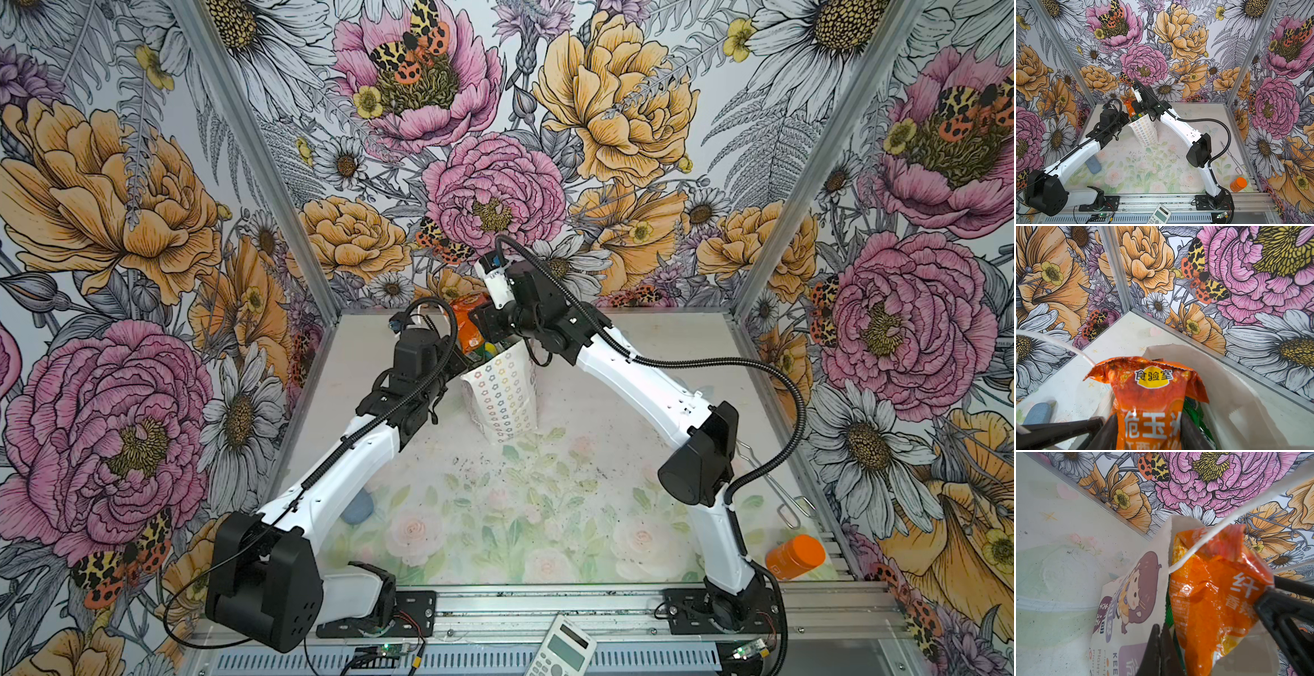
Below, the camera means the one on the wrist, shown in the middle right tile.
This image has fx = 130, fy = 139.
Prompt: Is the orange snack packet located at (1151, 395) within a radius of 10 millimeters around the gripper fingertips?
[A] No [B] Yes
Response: [A]

